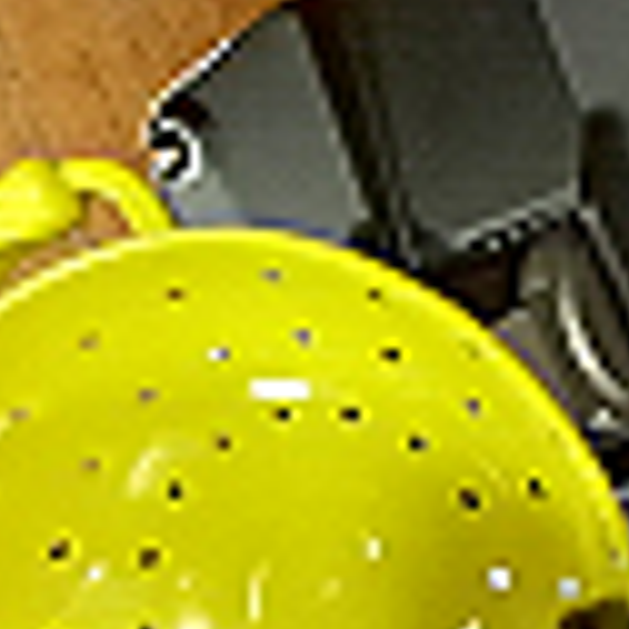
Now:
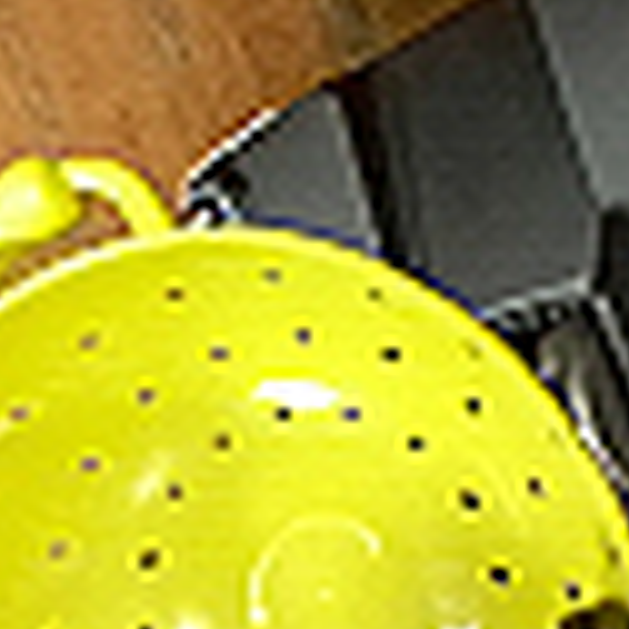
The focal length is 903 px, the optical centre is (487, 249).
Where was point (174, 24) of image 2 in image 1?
out of view
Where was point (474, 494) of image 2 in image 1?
moved
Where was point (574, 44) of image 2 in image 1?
out of view
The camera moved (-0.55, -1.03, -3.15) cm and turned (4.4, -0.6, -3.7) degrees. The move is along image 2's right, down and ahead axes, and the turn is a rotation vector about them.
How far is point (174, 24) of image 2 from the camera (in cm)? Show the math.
Match in image 1: out of view, so can't triangulate
Depth by eye: about 118.1 cm
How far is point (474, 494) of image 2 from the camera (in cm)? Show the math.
Match in image 1: it moved, so can't triangulate
Depth by eye: about 14.2 cm
